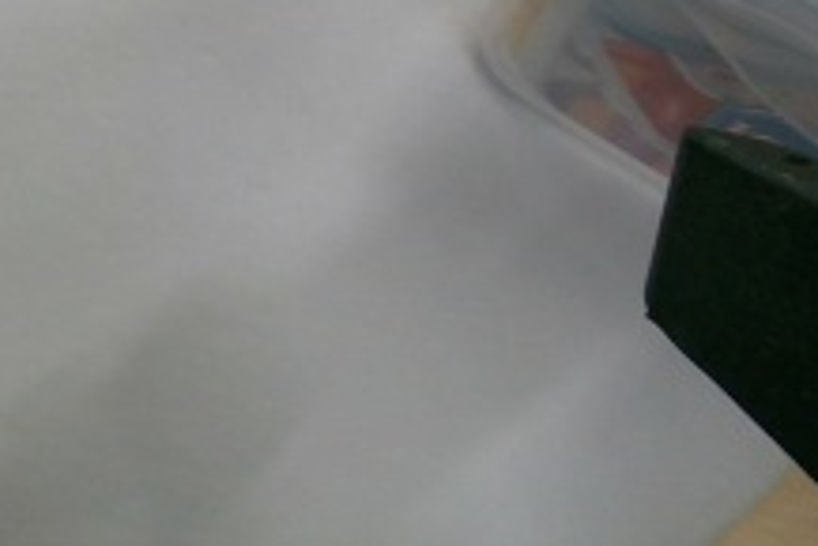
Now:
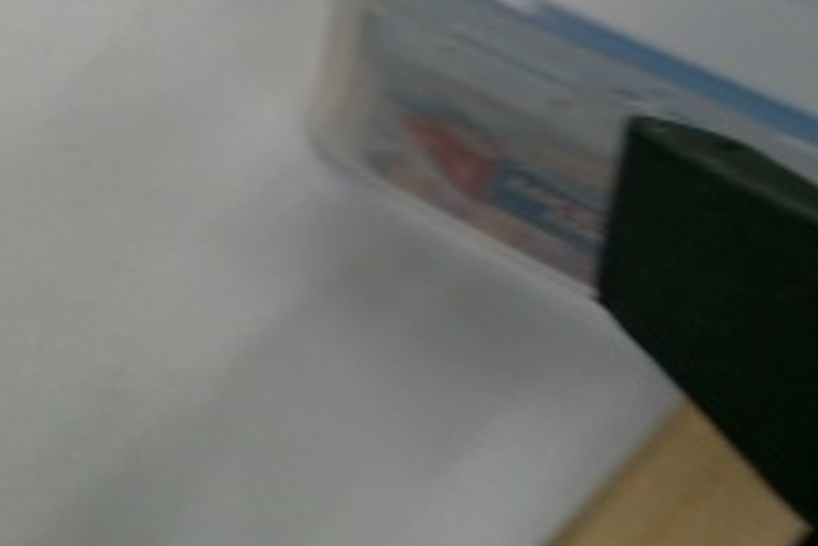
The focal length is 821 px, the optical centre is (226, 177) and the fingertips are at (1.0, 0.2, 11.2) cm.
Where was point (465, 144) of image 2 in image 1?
[686, 80]
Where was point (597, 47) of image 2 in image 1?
out of view
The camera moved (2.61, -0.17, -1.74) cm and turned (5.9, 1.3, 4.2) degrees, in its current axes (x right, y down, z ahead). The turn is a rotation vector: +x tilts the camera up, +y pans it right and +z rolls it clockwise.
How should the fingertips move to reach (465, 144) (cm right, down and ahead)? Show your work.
In image 1: (686, 80)
Lens distortion: small
With the camera's turn undone = (686, 80) rotated by (-5.9, -1.3, -4.2) degrees = (653, 134)
Parallax in x = 653 − 465 = 188 px
Pixels from centre = 653 − 226 = 427 px
Depth = (focal length × move right − pixels from centre × move ahead) ÷ parallax = (821 × 2.61 − 427 × (-1.74)) ÷ 188 = (2142.81 − (-742.98)) ÷ 188 = 2885.79 ÷ 188 = 15.3 cm
Right of the camera = (x − centre x) × depth ÷ focal length = (465 − 226) × 15.3 ÷ 821 = 4.5 cm
Down from the camera = (y − centre y) × depth ÷ focal length = (144 − 177) × 15.3 ÷ 821 = -0.6 cm
From the fingertips = (right, down, depth) − fingertips = (4.5, -0.6, 15.3) − (1.0, 0.2, 11.2) = (3.5, -0.8, 4.1) cm
Between the fingers? no
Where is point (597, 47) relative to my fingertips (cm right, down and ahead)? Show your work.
In image 1: out of view, so can't triangulate
Depth by eye ≈ 12.0 cm
Right of the camera = (x − centre x) × depth ÷ focal length = (597 − 226) × 12.0 ÷ 821 = 5.4 cm
Down from the camera = (y − centre y) × depth ÷ focal length = (47 − 177) × 12.0 ÷ 821 = -1.9 cm
From the fingertips = (right, down, depth) − fingertips = (5.4, -1.9, 12.0) − (1.0, 0.2, 11.2) = (4.4, -2.1, 0.8) cm
Between the fingers? maybe
